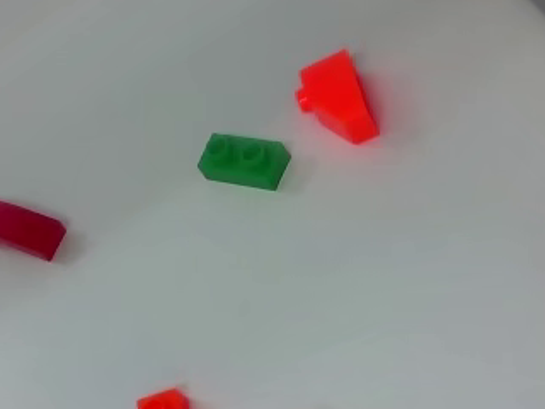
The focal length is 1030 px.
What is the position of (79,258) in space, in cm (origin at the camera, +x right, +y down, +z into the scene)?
(-7.6, 2.1, 40.4)

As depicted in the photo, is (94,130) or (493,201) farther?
(94,130)

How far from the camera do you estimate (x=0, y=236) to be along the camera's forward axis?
1.338 ft

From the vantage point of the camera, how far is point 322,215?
370 mm

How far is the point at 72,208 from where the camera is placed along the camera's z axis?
1.375ft

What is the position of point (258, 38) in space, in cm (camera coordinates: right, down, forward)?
(-0.6, -6.7, 43.0)

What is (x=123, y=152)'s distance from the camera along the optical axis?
42.5 cm

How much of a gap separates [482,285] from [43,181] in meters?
0.196

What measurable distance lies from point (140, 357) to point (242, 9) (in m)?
0.159

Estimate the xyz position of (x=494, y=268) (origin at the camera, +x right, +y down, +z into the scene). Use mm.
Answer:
(70, 21, 333)

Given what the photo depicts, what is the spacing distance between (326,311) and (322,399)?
1.26 inches

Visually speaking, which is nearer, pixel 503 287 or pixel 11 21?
pixel 503 287

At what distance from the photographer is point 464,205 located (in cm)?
35.0

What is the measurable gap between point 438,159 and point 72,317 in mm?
147

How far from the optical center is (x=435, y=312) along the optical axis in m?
0.333

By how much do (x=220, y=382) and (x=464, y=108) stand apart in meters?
0.128

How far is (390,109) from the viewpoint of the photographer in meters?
0.383

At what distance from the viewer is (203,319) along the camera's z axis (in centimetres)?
36.5

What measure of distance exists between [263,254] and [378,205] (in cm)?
4.4

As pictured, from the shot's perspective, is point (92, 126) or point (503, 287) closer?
point (503, 287)

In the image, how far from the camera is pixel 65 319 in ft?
1.279
